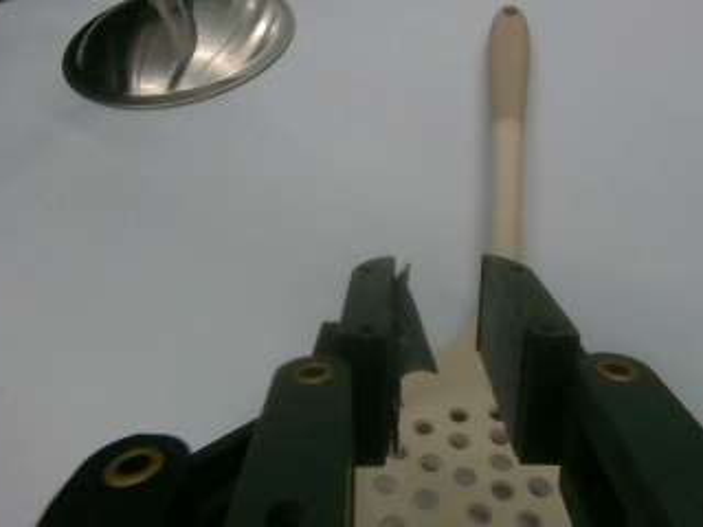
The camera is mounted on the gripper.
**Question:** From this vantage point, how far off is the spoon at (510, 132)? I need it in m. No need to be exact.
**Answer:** 0.23 meters

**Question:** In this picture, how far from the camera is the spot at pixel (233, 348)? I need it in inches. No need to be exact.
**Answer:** 8 inches

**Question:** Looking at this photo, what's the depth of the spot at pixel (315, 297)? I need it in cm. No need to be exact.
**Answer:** 20 centimeters

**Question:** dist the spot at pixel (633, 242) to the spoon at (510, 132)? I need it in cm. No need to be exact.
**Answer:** 8 centimeters

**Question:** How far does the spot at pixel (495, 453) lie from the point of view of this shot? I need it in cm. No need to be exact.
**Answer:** 14 centimeters

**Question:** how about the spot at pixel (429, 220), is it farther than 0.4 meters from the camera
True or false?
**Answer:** False

